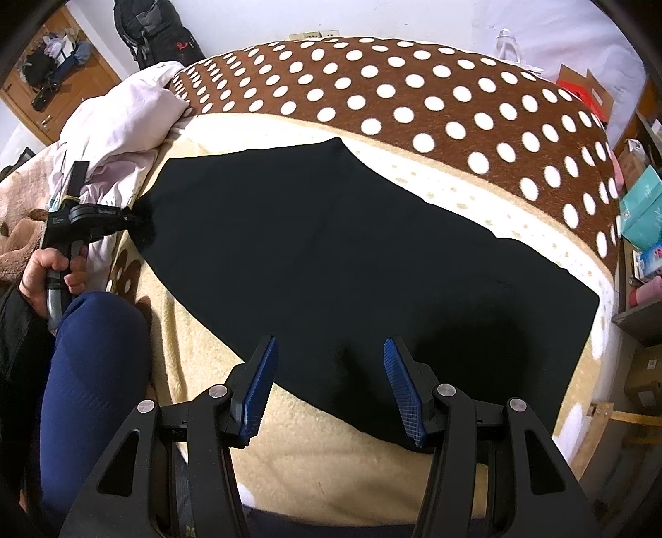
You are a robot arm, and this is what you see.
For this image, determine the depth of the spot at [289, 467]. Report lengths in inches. ~7.1 in
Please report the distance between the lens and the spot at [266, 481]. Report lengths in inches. ~7.0 in
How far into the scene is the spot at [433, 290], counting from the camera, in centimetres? ~19.1 cm
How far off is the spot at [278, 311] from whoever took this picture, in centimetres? ~21.8 cm
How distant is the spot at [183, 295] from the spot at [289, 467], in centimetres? ~21.0 cm
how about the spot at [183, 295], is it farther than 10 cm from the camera yes
